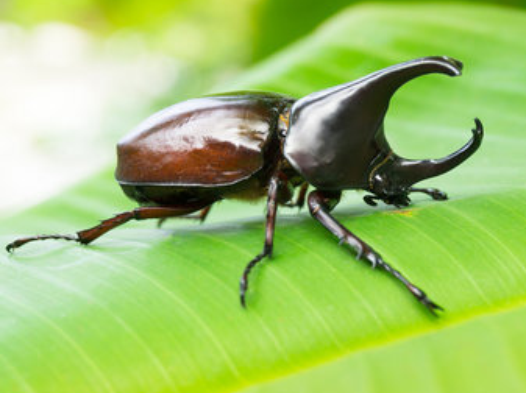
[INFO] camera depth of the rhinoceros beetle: 6.2in
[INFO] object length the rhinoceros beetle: 2.6in
